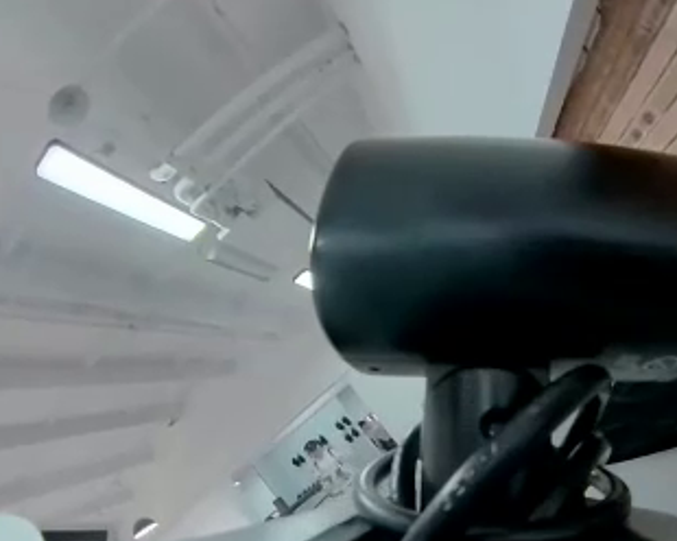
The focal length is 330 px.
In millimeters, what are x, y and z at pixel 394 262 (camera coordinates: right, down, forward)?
(14, -2, 85)

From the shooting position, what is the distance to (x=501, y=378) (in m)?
0.079

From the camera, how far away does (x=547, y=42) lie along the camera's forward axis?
60.8cm

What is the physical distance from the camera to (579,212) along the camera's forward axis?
67mm

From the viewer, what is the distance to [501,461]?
5.8cm

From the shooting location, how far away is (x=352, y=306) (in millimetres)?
92

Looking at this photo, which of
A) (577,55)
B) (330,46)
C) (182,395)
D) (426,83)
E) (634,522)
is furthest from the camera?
(182,395)

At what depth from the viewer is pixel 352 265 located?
0.090m

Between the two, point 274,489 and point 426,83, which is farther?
point 274,489

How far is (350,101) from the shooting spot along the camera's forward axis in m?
2.666

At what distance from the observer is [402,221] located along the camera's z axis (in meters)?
0.085

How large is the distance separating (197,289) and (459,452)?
4095mm

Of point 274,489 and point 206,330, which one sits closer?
point 206,330

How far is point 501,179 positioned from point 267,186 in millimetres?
2867

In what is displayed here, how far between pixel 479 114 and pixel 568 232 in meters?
1.309

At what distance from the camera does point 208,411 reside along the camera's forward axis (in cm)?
538.4

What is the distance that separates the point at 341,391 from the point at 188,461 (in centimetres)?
306.1

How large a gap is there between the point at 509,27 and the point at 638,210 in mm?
933

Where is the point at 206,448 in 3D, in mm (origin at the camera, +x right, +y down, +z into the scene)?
(-2553, 2995, 5645)

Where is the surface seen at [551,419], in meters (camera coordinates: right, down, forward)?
(0.046, 0.034, 0.058)

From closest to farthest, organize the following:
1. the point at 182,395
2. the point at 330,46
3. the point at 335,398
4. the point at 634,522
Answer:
the point at 634,522, the point at 330,46, the point at 182,395, the point at 335,398

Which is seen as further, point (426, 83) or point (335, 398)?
point (335, 398)

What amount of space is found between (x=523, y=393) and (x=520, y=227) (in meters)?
0.046
